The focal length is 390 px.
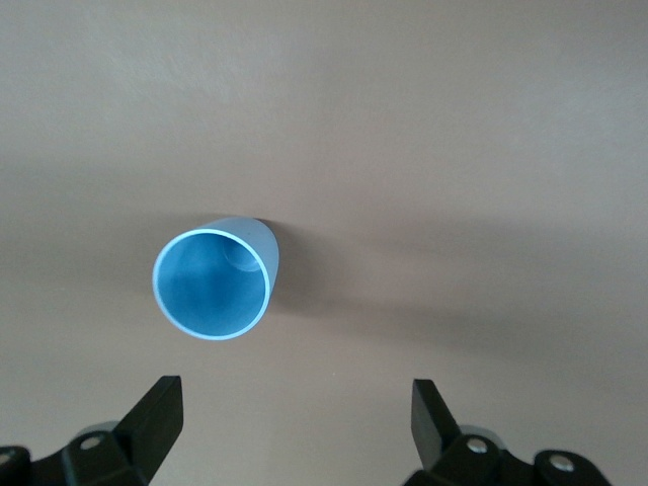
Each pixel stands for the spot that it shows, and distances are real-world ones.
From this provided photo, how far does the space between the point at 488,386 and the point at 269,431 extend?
0.754ft

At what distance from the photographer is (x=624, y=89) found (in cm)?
31.1

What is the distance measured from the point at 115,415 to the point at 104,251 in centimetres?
18.5

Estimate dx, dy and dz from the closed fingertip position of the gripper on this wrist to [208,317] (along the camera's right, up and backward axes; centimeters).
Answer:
(-7.8, 0.5, -13.1)

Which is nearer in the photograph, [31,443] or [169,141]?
[169,141]

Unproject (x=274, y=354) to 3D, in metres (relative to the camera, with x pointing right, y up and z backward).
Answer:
(-0.051, -0.110, -0.389)

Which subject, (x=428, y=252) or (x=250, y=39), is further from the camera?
(x=428, y=252)

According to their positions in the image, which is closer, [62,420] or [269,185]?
[269,185]

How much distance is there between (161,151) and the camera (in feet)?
1.13

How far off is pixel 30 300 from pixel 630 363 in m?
0.59

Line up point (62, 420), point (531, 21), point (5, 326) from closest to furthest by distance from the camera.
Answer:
point (531, 21) → point (5, 326) → point (62, 420)

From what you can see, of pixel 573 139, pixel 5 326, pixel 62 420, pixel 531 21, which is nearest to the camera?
pixel 531 21

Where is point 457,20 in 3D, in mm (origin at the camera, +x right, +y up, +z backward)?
(102, 176, -305)

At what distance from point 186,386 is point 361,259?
226mm

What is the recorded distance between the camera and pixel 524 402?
1.273 feet

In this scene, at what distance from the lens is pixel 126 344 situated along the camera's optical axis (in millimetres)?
395

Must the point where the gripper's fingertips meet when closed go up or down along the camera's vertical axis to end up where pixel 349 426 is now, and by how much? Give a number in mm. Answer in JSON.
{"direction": "down", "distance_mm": 130}

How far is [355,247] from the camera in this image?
0.36 metres

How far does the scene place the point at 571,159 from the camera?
1.072ft

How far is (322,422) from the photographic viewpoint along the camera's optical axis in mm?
407

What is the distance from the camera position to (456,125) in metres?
0.33

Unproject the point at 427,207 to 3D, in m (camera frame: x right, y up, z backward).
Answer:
(0.089, 0.033, -0.344)

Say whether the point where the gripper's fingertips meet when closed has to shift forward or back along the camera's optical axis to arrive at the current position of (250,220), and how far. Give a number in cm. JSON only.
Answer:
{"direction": "forward", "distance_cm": 17.5}

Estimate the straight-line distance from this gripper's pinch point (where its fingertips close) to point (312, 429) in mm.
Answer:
281

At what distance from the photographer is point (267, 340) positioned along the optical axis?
0.39 m

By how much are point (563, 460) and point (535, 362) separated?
1.058 ft

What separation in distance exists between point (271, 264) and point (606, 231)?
0.958ft
